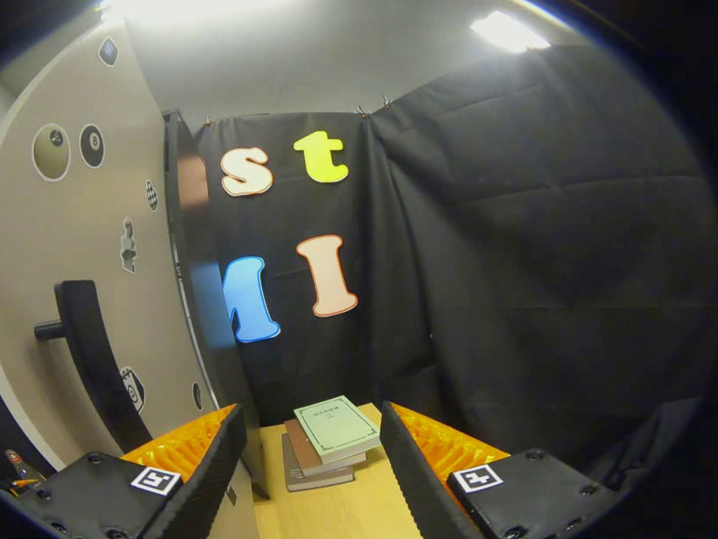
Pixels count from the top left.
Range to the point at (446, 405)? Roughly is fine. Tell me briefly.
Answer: About 87 centimetres.
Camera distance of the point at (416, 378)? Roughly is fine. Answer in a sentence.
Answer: Its depth is about 96 centimetres.
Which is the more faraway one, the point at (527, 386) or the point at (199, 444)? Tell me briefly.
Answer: The point at (527, 386).
